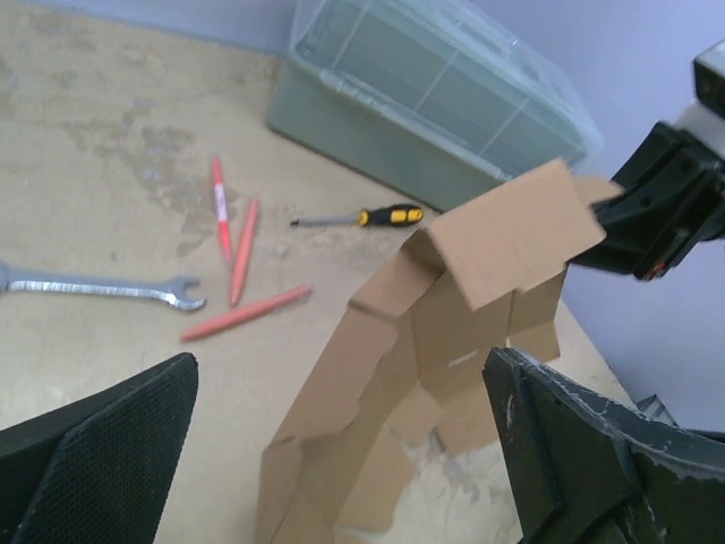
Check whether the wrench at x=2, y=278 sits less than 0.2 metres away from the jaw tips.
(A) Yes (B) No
(B) No
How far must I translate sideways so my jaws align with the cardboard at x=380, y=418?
right by 0.012 metres
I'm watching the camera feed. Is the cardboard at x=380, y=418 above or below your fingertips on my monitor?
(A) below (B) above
(A) below
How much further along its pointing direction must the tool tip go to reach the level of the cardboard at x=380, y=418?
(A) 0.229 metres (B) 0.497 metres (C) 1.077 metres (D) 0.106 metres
(D) 0.106 metres
